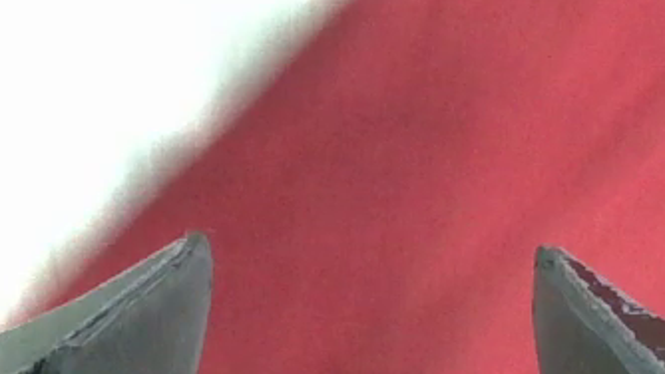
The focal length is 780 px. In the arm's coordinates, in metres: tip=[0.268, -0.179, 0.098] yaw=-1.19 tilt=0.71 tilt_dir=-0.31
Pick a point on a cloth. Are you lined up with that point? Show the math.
Cloth: at (602, 84)
Going straight down, the gripper lands at: (234, 133)
Error right in the image: about 0.131 m
Error up in the image: about 0.000 m
Image right, in the arm's axes = (cos(yaw), sin(yaw)) = (cos(-1.19), sin(-1.19)) = (0.372, -0.928)
Image up, in the arm's axes = (-sin(yaw), cos(yaw)) = (0.928, 0.372)
Move = error right * image right + error up * image up = 0.131 * (0.372, -0.928) + 0.000 * (0.928, 0.372) = (0.049, -0.122) m
Goal = tip + move = (0.268, -0.179) + (0.049, -0.122) = (0.317, -0.301) m
Distance to move = sqrt(0.049^2 + (-0.122)^2) = 0.131 m
Lined up (within 0.02 m)? 0.131 >= 0.02, so no
